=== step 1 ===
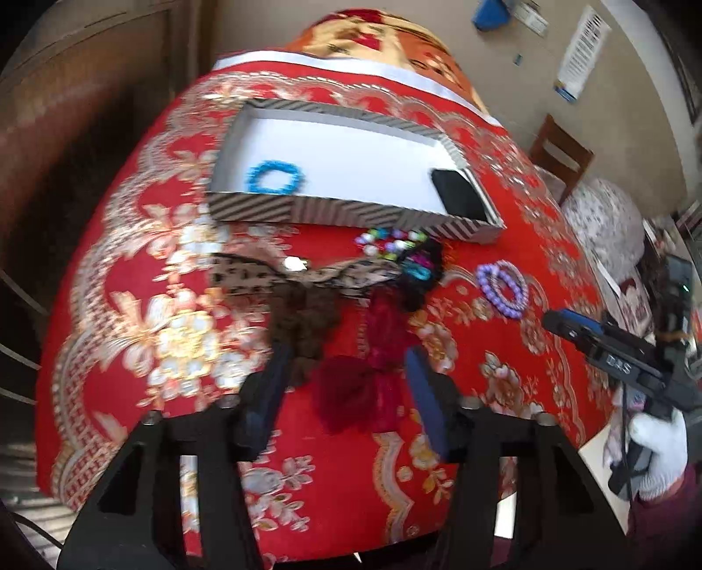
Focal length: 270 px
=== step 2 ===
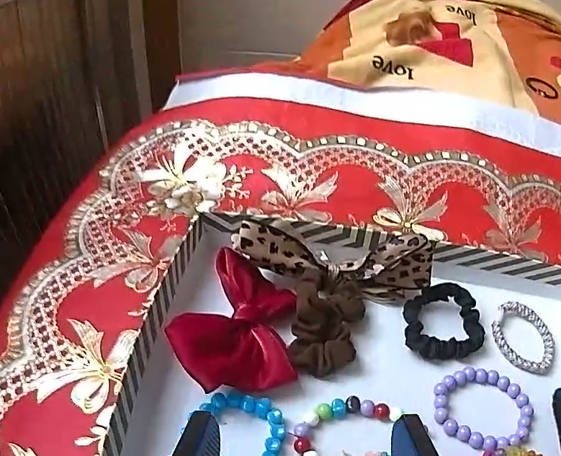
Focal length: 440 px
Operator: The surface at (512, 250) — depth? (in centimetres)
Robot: Around 38.1 centimetres.
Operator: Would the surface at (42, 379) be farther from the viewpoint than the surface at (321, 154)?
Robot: No.
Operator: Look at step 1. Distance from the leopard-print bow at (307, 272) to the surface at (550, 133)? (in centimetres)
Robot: Around 119.8 centimetres.
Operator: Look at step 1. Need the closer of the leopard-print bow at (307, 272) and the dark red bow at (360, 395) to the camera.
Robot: The dark red bow.
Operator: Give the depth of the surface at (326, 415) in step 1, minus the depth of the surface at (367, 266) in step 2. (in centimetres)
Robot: -16.2 centimetres.
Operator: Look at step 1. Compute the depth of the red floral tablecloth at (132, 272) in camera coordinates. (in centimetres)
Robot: Around 18.3 centimetres.
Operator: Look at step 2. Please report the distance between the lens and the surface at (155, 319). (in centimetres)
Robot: Around 26.3 centimetres.
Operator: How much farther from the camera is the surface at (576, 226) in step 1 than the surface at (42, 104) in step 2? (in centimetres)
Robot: 55.7 centimetres.
